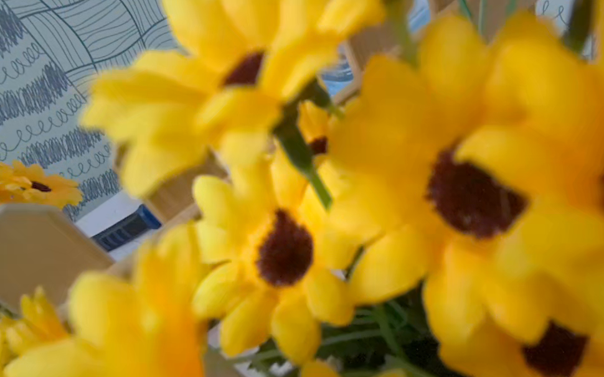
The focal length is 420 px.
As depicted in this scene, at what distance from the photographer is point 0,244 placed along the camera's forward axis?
110 millimetres

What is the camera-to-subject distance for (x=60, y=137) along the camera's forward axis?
0.559 m

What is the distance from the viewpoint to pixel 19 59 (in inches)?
20.65

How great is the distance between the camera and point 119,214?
51.0cm
